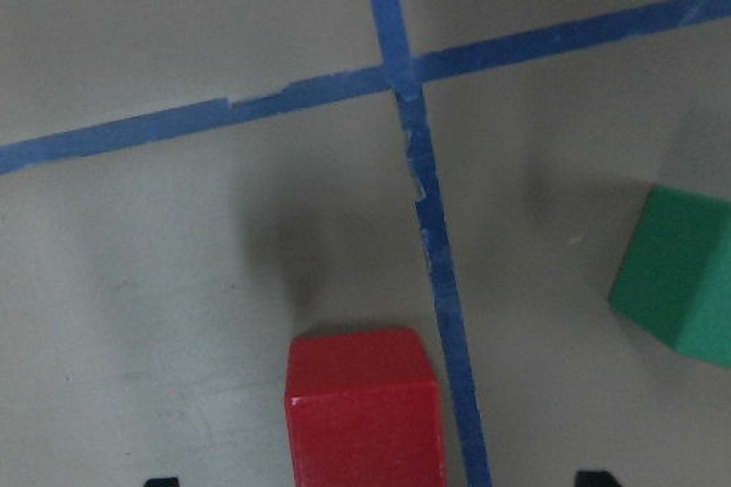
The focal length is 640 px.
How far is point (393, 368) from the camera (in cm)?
21.4
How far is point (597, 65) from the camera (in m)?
0.225
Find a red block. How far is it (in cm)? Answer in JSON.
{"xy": [364, 414], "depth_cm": 20.2}
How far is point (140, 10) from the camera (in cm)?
21.9
